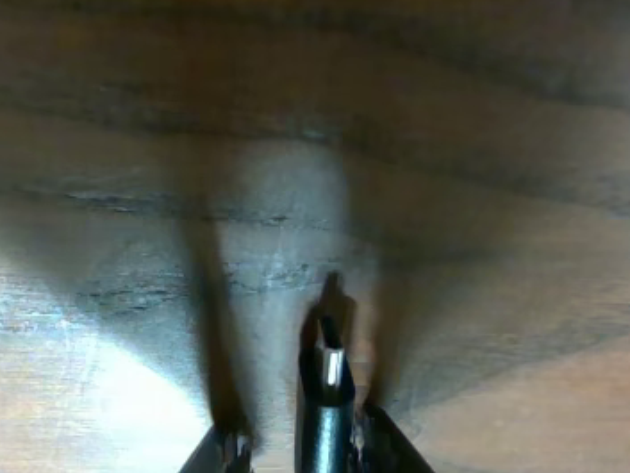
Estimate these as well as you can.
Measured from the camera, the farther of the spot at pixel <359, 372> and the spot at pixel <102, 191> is the spot at pixel <359, 372>.
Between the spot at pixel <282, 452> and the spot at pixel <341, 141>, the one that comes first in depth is the spot at pixel <341, 141>.
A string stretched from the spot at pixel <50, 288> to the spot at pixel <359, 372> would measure 44 millimetres.
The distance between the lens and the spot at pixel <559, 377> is 92 millimetres.
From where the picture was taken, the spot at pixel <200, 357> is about 77 millimetres away.
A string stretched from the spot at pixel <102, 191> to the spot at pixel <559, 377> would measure 74 millimetres.
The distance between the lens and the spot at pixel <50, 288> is 65 millimetres.
